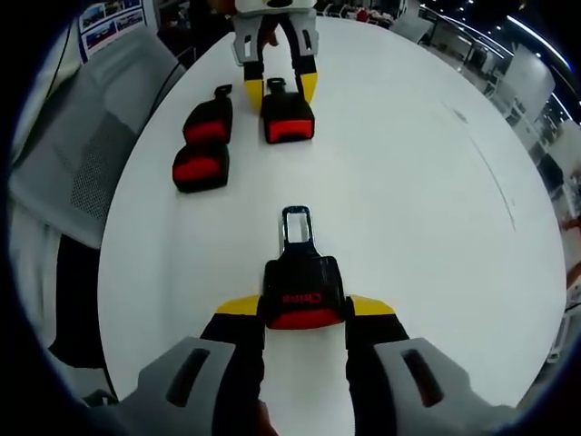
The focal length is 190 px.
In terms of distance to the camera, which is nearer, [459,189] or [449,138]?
[459,189]

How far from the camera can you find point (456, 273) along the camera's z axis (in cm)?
14.1

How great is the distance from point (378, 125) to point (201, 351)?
0.967 ft

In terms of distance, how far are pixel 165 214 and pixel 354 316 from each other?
0.591ft

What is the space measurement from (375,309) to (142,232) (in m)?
0.206

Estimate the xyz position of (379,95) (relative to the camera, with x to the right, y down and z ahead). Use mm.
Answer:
(152, -224, 278)

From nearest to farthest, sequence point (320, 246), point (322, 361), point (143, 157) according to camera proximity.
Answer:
point (322, 361) < point (320, 246) < point (143, 157)

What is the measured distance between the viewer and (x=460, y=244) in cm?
15.6

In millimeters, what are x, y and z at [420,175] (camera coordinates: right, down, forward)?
(150, -51, 194)

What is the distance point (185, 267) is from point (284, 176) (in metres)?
0.122

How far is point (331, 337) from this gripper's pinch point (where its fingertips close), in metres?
0.034

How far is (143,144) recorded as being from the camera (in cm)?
20.4

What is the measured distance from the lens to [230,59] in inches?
13.78

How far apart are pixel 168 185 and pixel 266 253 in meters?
0.132

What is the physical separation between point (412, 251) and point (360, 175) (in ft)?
0.297

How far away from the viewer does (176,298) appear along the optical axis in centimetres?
12.5

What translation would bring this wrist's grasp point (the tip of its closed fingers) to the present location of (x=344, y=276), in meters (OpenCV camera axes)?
(0.033, -0.017, 0.015)

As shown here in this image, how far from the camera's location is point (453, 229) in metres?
0.164

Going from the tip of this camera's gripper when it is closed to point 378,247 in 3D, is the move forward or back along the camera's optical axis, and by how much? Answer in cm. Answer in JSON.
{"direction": "forward", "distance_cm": 2.7}

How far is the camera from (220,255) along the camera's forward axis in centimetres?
14.4

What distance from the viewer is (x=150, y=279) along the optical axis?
0.129 meters

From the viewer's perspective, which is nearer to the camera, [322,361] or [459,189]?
[322,361]

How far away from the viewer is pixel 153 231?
0.149 meters

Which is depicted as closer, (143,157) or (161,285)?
(161,285)

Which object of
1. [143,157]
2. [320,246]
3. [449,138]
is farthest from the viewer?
[449,138]

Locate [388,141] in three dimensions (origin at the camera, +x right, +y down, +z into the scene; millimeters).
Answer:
(121, -101, 217)

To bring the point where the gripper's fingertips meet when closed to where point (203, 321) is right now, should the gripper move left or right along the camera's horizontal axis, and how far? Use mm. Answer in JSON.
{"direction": "left", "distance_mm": 74}
